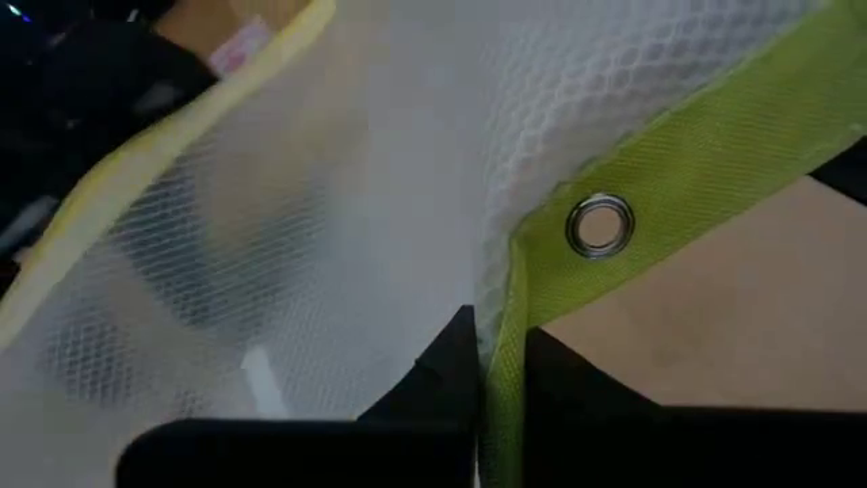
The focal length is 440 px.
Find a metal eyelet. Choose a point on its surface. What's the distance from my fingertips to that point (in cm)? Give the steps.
Where the fingertips would meet: at (477, 324), depth ≈ 11.0 cm
Metal eyelet: at (600, 201), depth ≈ 9.4 cm
Ahead = object depth - fingertip depth = 9.4 - 11.0 = -1.6 cm
Right of the fingertips ≈ 2.5 cm
Down from the fingertips ≈ -2.9 cm
Straight-line distance = sqrt(ahead^2 + right^2 + down^2) = sqrt((-1.6)^2 + 2.5^2 + (-2.9)^2) = 4.1 cm
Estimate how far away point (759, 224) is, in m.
0.153
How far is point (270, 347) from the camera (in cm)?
18.6
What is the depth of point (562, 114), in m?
0.095
